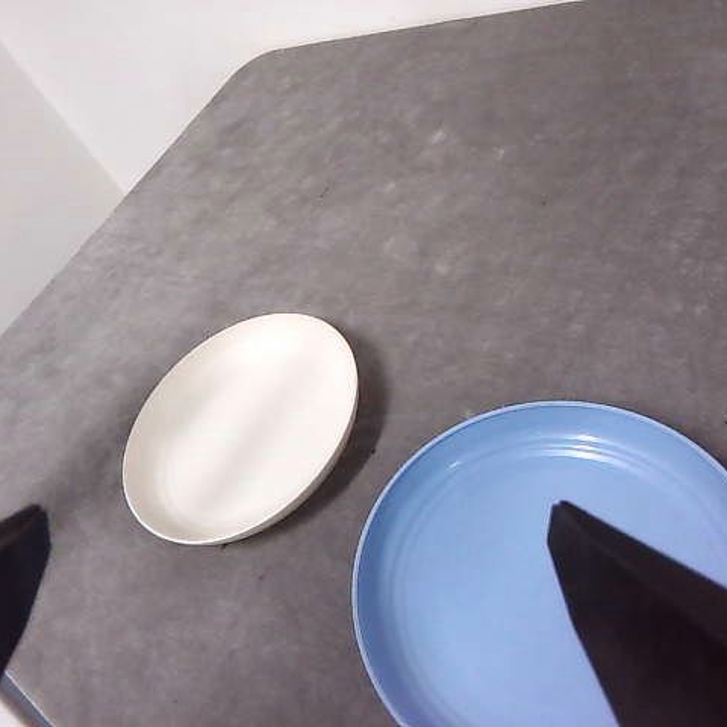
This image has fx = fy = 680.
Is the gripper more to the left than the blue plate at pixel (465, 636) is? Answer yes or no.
Yes.
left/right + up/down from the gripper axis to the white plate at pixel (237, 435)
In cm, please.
Left 4.7 cm / down 16.9 cm.
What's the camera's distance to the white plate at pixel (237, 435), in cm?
52.0 cm.
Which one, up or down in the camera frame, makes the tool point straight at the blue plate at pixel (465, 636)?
Down.
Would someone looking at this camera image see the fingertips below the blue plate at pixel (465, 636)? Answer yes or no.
No.
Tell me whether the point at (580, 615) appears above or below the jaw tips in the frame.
Below.
